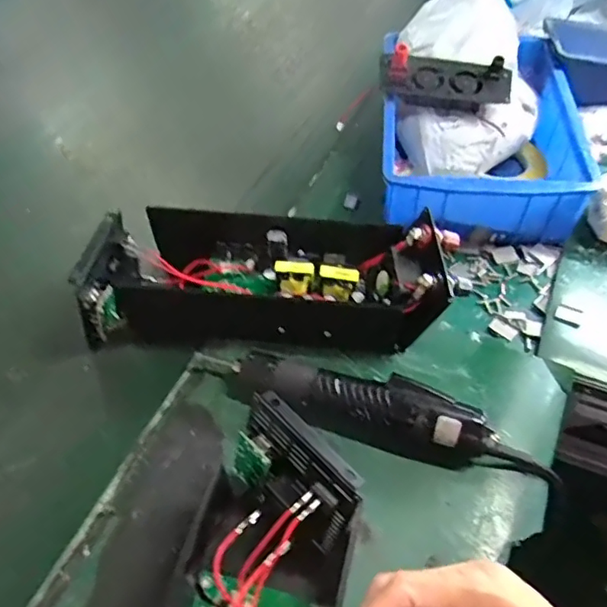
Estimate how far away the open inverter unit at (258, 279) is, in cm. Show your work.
Endpoints: (68, 279), (451, 286)
Actual size ≈ 34.2 cm
Apparent size = sqrt((451 - 68)^2 + (286 - 279)^2) = 383 px
Focal length ≈ 560 px
Depth = focal length * actual size / apparent size = 560 * 34.2 / 383 = 50.0 cm
